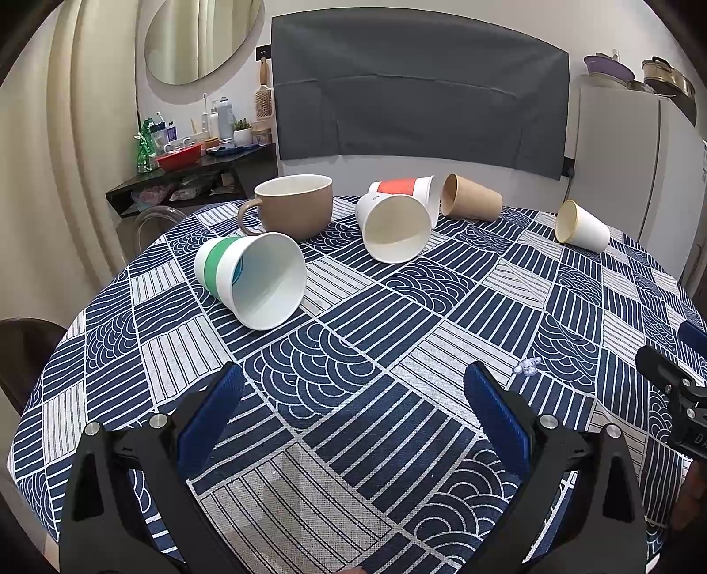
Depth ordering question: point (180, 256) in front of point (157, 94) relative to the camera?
Yes.
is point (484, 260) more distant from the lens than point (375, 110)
No.
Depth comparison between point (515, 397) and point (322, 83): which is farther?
Point (322, 83).
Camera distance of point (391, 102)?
0.783 metres.
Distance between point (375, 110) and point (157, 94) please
0.971 metres.
